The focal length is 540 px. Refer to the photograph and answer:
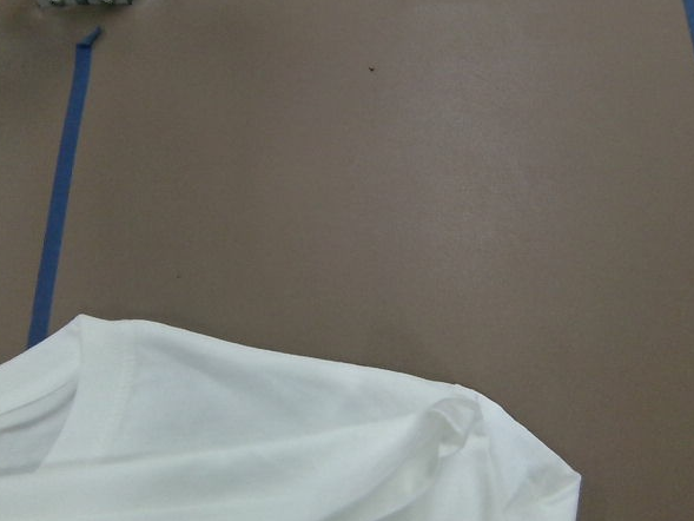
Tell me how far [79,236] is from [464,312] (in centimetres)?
22.4

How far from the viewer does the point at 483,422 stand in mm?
281

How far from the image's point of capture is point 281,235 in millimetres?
315

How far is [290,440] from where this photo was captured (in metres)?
0.280

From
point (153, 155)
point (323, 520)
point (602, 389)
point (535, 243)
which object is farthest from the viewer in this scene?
point (153, 155)

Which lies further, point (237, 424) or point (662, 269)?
point (662, 269)

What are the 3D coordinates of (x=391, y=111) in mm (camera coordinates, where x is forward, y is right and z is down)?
(339, 28, -93)

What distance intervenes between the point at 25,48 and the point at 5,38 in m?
0.017

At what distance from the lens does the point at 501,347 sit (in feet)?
0.962

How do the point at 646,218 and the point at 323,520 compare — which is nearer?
the point at 323,520

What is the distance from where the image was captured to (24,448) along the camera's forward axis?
0.918ft

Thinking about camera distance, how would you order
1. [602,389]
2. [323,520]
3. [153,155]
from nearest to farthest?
[323,520], [602,389], [153,155]

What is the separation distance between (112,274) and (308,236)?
0.366 feet

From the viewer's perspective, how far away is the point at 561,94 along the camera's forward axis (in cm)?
34.1

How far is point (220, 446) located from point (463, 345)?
0.449ft

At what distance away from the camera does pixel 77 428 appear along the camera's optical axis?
0.283 m

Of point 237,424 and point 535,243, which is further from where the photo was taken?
point 535,243

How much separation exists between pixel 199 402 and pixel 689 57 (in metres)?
0.370

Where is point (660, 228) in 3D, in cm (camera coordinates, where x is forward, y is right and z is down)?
(31.2, 18.2, -1.9)

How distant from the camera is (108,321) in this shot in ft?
0.987

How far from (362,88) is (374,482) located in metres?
0.232

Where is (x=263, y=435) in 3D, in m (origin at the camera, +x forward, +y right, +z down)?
(0.281, -0.043, 0.090)

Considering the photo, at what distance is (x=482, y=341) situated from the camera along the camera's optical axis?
0.966 ft
